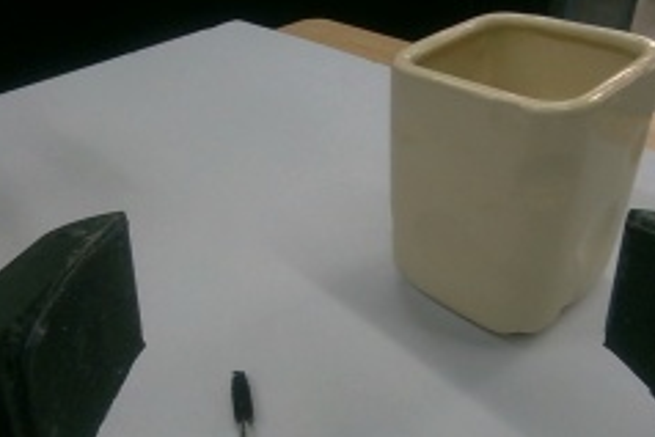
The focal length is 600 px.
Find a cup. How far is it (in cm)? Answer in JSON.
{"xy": [510, 248], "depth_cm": 22.2}
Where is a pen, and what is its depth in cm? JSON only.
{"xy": [240, 391], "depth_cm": 23.8}
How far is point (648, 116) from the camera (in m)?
0.22
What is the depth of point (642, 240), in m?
0.09
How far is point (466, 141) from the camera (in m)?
0.21
